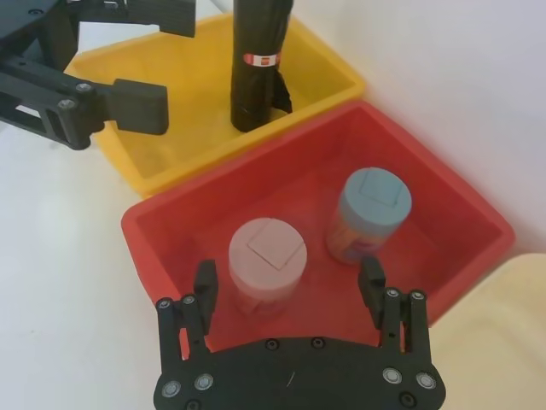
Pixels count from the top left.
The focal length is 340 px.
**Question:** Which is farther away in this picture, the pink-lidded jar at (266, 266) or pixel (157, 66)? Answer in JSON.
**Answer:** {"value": "pixel (157, 66)"}

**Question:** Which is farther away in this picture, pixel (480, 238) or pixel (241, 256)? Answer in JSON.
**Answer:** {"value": "pixel (480, 238)"}

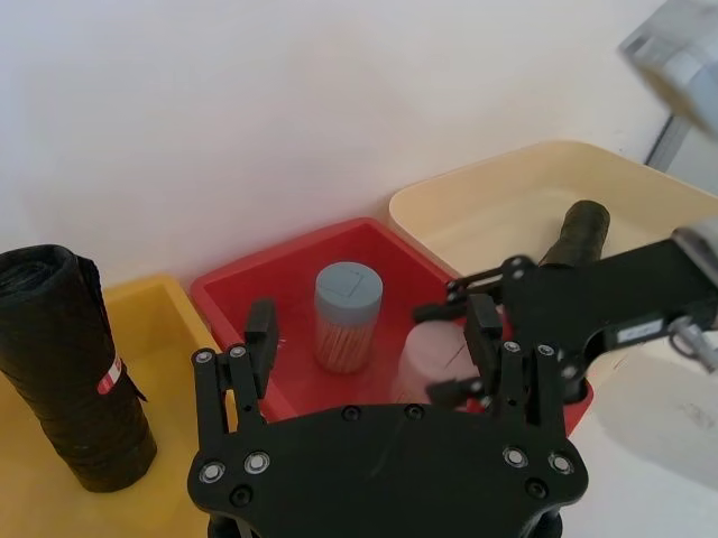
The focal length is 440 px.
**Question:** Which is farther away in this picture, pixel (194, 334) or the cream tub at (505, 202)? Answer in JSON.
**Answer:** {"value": "cream tub at (505, 202)"}

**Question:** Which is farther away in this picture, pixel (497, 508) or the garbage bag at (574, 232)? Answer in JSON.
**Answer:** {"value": "garbage bag at (574, 232)"}

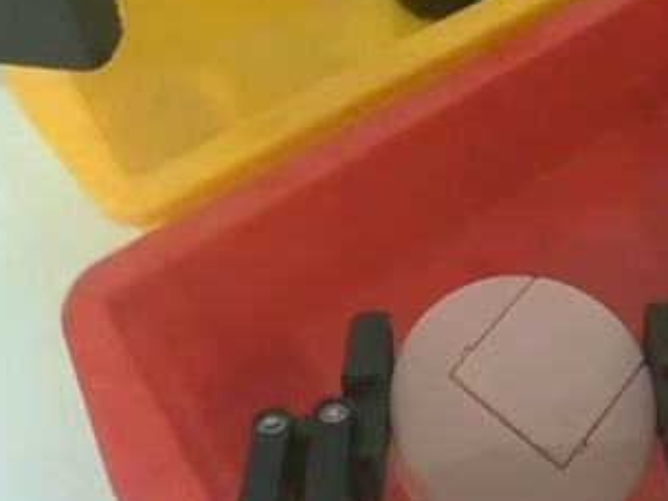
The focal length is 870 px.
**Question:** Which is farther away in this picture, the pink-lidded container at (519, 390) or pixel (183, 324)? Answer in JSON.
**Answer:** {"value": "pixel (183, 324)"}

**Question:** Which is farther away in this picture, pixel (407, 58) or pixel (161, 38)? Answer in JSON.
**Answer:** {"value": "pixel (161, 38)"}

